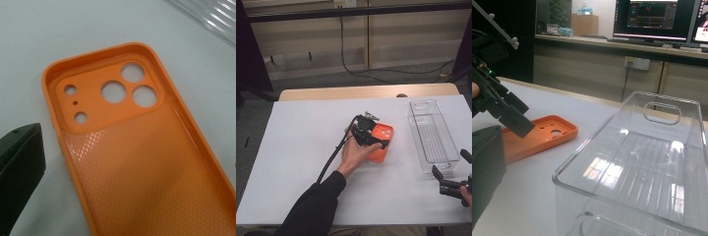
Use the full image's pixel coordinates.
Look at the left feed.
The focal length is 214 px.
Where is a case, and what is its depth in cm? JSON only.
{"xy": [132, 147], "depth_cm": 12.3}
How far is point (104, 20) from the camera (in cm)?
17.0
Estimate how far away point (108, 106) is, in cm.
13.2
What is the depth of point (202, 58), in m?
0.163
